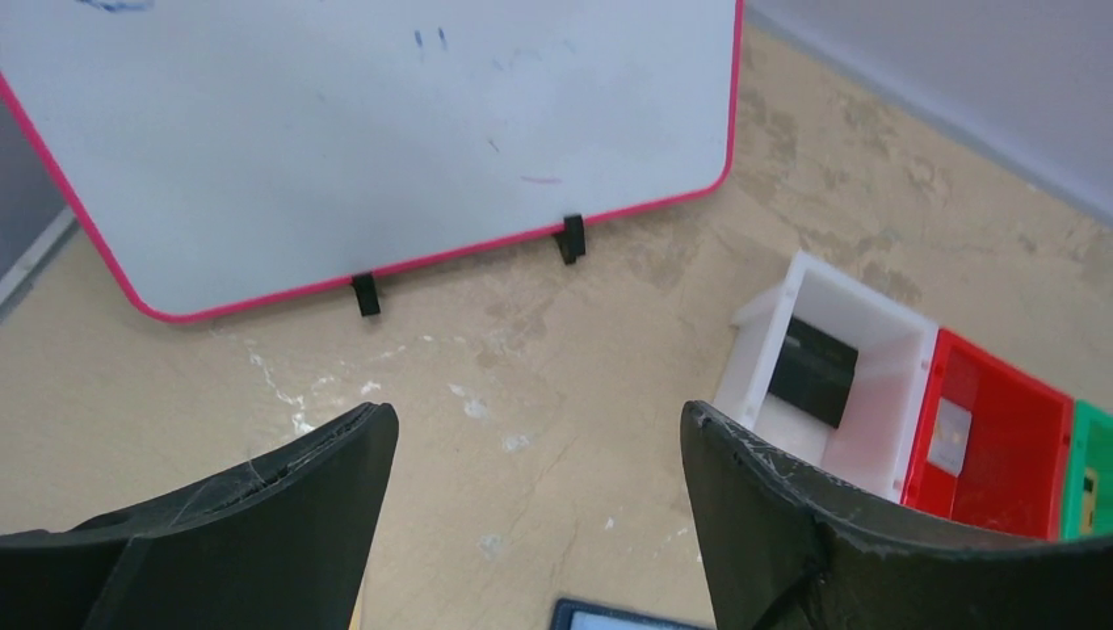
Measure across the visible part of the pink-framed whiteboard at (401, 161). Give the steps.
Actual size ≈ 42.2 cm
Endpoints: (43, 161), (731, 161)
Size in pixels = 731 - 43 = 688 px
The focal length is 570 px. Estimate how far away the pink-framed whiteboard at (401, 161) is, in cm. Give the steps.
Depth = focal length · actual size / size in pixels = 570 · 42.2 / 688 = 35.0 cm
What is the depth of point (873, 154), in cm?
53.6
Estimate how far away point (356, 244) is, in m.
0.364
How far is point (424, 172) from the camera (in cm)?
35.7
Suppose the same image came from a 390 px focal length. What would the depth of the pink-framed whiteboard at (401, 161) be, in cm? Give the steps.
Depth = focal length · actual size / size in pixels = 390 · 42.2 / 688 = 23.9 cm
